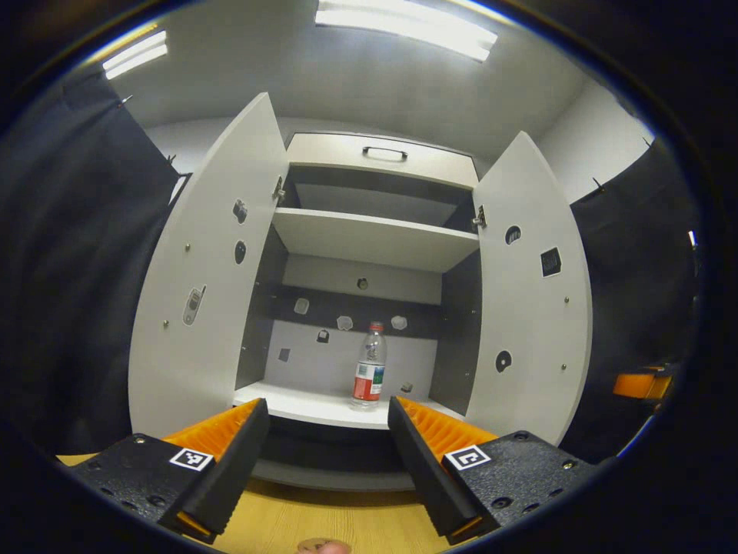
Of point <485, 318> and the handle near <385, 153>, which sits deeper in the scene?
Farther: the handle near <385, 153>

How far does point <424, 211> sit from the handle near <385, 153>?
I'd say 22.1 cm.

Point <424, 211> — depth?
It's about 67.8 cm away.

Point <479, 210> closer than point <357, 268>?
Yes

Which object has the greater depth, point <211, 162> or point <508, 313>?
That would be point <508, 313>.

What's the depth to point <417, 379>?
Looks like 67.9 cm.

